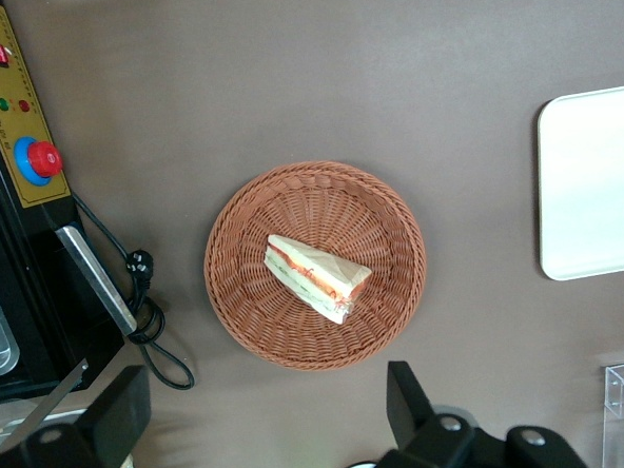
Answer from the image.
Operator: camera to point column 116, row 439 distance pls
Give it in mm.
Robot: 120 mm.
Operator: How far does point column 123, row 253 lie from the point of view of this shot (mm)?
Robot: Somewhere near 581 mm.
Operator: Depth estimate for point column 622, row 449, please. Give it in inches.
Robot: Around 27.2 in.
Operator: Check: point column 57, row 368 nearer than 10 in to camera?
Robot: No
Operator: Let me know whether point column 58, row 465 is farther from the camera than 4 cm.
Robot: Yes
